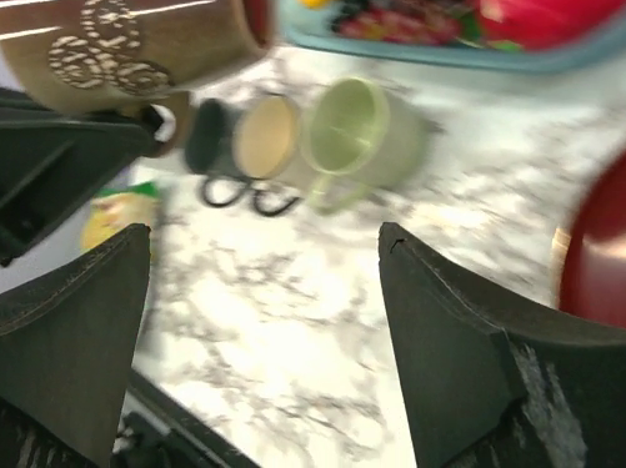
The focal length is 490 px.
**Question:** How far sideways must you move the gripper to be aligned with the dark mug at (120, 19)?
**Answer:** left by 4.7 cm

**Question:** What's the forward offset of the dark mug at (120, 19) from the fingertips along the tool axis?
**Answer:** 6.2 cm

**Question:** What side-to-side motion aligns the claw with the red plate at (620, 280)?
**Answer:** right by 23.8 cm

**Question:** how far ahead of the gripper tips is the red plate along its axis
**Answer:** 7.4 cm

